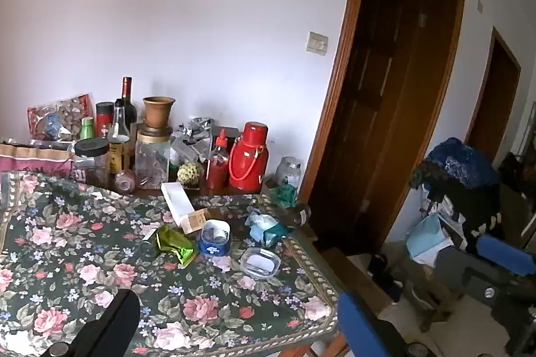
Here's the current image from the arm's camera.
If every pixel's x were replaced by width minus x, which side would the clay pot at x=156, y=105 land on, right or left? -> Right.
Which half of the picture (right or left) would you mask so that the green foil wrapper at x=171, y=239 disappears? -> Left.
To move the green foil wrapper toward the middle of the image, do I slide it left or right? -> Right.
